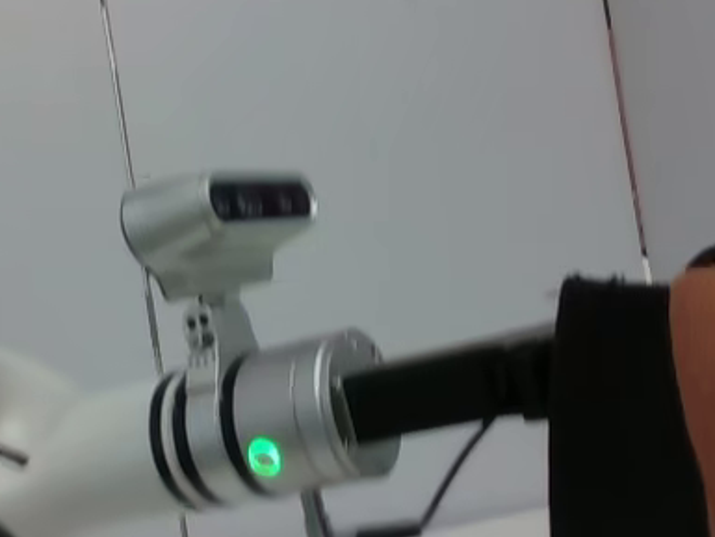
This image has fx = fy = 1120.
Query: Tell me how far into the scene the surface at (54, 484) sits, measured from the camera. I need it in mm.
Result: Seen from the camera, the surface at (54, 484) lies at a depth of 515 mm.
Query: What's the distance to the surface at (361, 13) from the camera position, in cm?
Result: The range from the camera to the surface at (361, 13) is 88.9 cm.
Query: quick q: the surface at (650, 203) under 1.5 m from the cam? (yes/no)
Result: Yes.
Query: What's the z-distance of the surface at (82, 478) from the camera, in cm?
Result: The z-distance from the camera to the surface at (82, 478) is 51.0 cm.
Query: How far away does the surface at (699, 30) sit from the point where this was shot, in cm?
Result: The surface at (699, 30) appears at a camera distance of 87.8 cm.
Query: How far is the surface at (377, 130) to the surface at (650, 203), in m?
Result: A straight line from the surface at (377, 130) to the surface at (650, 203) would be 0.237 m long.
